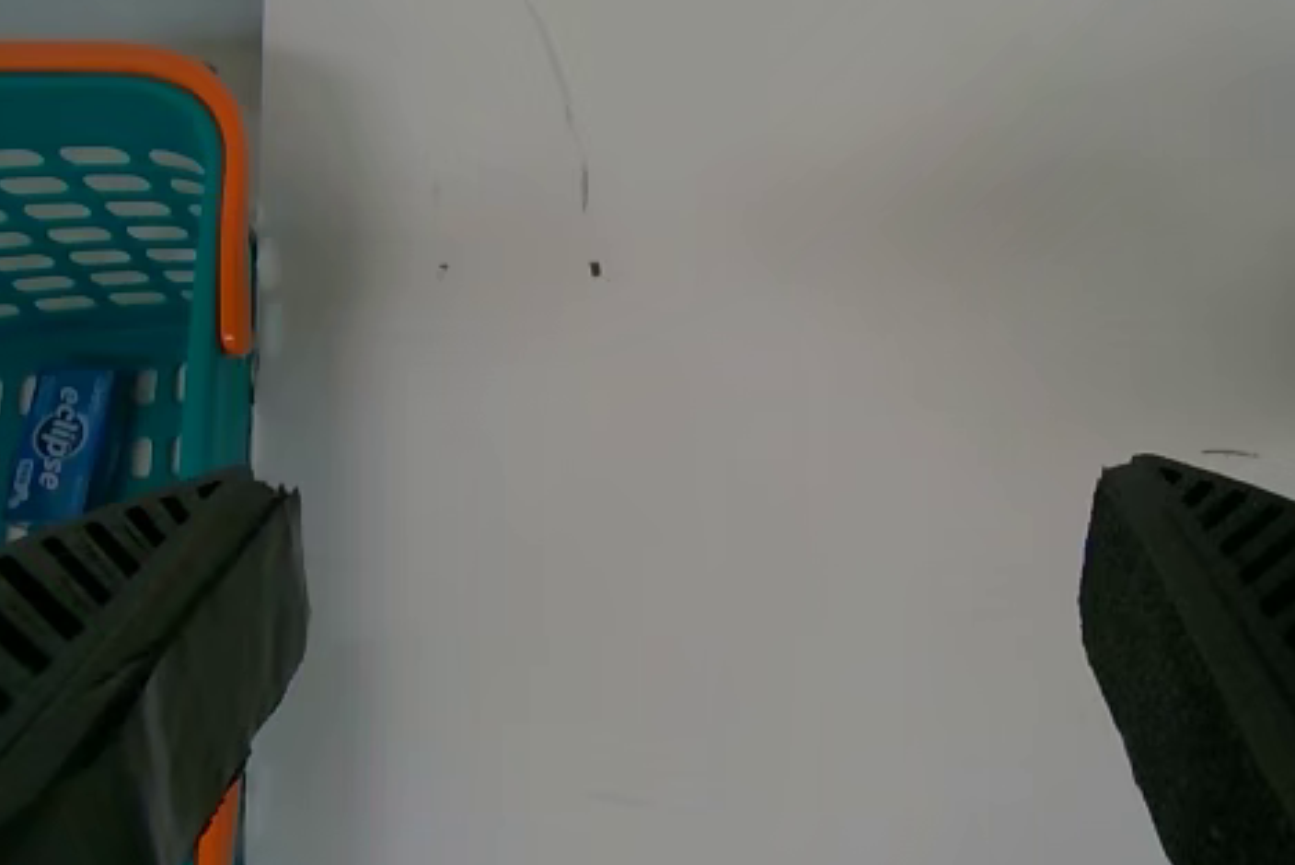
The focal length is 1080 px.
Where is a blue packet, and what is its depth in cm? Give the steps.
Location: (64, 440)
Edge pixels: (19, 439), (103, 456)
Size in the image = √((103 - 19)² + (456 - 439)²) = 86 px
Actual size ≈ 4.1 cm
Distance = focal length × actual size / size in the image = 1080 × 4.1 / 86 = 51.5 cm
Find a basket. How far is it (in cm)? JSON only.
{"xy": [64, 181], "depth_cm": 43.3}
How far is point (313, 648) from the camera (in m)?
0.370
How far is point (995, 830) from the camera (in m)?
0.369
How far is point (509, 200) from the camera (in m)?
0.426
